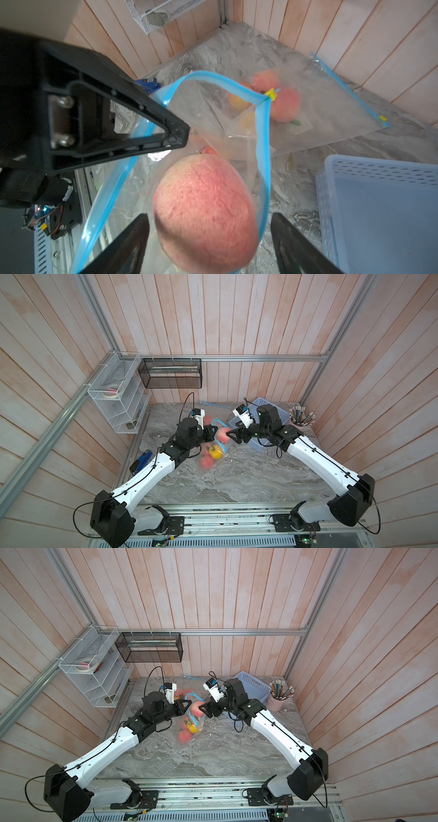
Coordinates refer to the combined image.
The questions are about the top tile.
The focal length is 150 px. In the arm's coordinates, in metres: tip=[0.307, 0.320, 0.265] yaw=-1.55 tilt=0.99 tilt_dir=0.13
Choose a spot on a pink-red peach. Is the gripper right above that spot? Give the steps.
Pink-red peach: pixel (204, 213)
Spot straight below the gripper: (211, 222)
Gap right in the picture: about -0.001 m
Gap up in the picture: about 0.004 m
Picture right, in the arm's axes = (cos(yaw), sin(yaw)) = (cos(-1.55), sin(-1.55)) = (0.021, -1.000)
Picture up, in the arm's axes = (-sin(yaw), cos(yaw)) = (1.000, 0.021)
Move = gap right * picture right + gap up * picture up = -0.001 * (0.021, -1.000) + 0.004 * (1.000, 0.021) = (0.004, 0.001) m
Goal = tip + move = (0.307, 0.320) + (0.004, 0.001) = (0.311, 0.321) m
Length of the move = sqrt(0.004^2 + 0.001^2) = 0.004 m
Lined up (within 0.02 m)? 0.004 < 0.02, so yes
